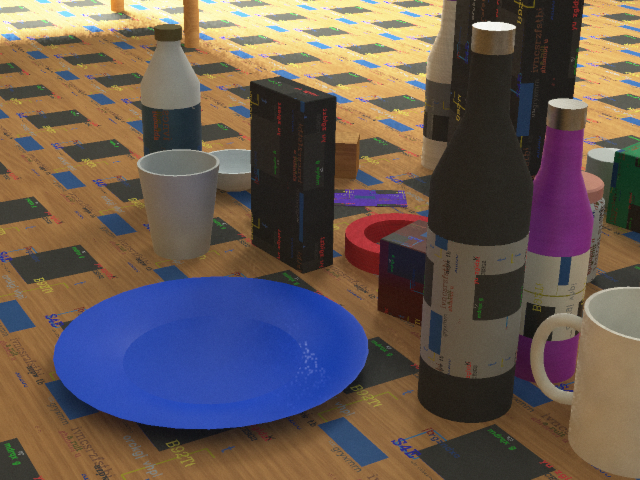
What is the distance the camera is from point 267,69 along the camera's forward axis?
1837mm

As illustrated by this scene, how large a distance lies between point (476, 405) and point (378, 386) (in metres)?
0.091

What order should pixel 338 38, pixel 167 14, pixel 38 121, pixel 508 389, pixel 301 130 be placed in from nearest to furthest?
pixel 508 389
pixel 301 130
pixel 38 121
pixel 338 38
pixel 167 14

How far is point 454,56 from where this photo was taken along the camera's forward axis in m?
1.198

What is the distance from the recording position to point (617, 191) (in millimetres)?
1194

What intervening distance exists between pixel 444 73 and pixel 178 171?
0.379 meters

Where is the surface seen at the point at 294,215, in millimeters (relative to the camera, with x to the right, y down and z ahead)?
(-25, -24, 1064)

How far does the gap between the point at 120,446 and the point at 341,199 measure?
54.4 cm

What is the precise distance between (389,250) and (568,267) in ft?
0.604

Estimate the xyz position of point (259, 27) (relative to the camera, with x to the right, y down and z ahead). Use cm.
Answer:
(-12.2, -42.7, 214.8)

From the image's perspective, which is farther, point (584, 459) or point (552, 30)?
point (552, 30)

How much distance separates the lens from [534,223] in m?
0.841

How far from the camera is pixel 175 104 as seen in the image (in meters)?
1.169

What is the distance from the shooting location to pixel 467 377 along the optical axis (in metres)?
0.815

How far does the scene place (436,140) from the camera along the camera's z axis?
1355mm

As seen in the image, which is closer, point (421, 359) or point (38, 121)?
point (421, 359)

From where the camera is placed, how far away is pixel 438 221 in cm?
78.4

